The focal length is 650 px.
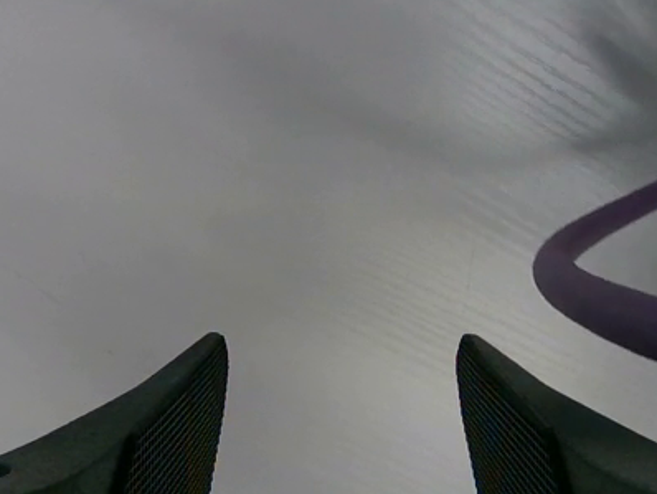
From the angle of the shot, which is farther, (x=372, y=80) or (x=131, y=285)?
(x=131, y=285)

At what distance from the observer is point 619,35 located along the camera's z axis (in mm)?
216

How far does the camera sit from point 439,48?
22.6cm

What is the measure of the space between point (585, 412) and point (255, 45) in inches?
7.13

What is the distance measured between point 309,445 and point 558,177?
5.90 inches

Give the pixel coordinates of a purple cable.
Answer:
(651, 311)

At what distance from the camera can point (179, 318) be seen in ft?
0.884

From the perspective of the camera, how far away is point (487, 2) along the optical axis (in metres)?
0.220

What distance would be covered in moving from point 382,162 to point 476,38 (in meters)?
0.054

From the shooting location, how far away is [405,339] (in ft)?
0.840

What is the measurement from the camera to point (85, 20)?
243mm

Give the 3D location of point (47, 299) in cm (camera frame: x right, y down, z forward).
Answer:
(-11.8, 2.3, 27.6)

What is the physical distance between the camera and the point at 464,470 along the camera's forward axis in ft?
0.876

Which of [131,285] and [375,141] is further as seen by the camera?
[131,285]

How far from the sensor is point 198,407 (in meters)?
0.121

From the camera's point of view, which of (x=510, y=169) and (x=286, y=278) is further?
(x=286, y=278)

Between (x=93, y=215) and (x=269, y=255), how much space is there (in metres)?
0.073

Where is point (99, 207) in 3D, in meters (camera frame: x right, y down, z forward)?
(-0.090, -0.015, 0.261)
